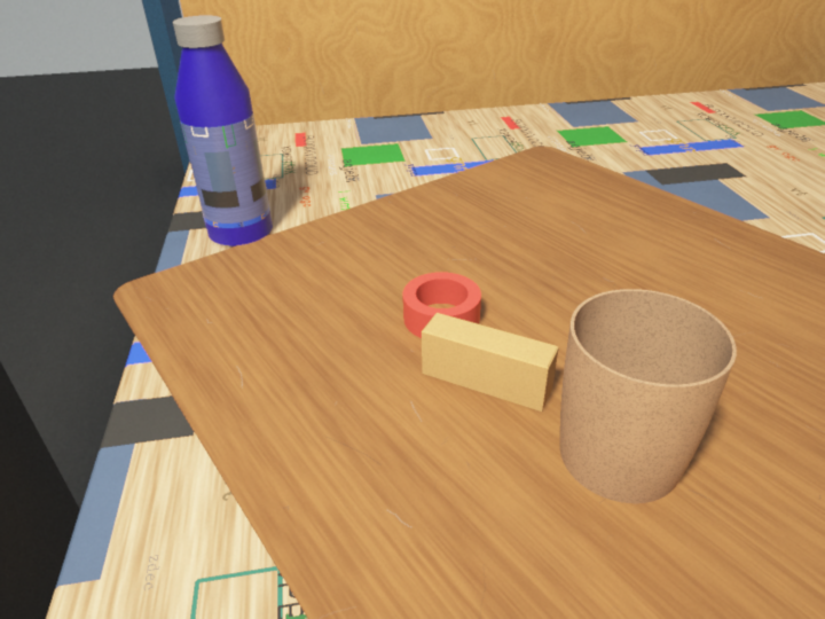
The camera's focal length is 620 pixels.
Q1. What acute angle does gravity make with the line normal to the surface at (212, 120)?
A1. Approx. 90 deg

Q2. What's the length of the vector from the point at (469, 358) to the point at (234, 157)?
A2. Approx. 0.228 metres

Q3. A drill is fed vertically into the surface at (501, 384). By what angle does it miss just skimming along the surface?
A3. Approx. 0 deg

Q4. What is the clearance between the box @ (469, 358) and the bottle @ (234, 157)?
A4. Approx. 0.191 metres

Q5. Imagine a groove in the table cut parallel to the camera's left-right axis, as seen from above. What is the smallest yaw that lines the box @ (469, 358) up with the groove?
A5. Approx. 27 deg

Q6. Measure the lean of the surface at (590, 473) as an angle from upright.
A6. Approx. 6 deg

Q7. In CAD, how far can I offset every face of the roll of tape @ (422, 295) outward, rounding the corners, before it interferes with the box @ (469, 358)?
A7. Approx. 0.012 metres

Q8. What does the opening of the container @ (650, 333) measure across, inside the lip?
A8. Approx. 0.062 metres

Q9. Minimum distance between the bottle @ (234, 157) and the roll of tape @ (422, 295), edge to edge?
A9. Approx. 0.146 metres

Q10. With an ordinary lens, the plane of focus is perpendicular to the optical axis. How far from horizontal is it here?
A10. Approx. 54 deg

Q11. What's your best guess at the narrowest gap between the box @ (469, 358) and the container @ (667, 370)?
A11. Approx. 0.012 metres

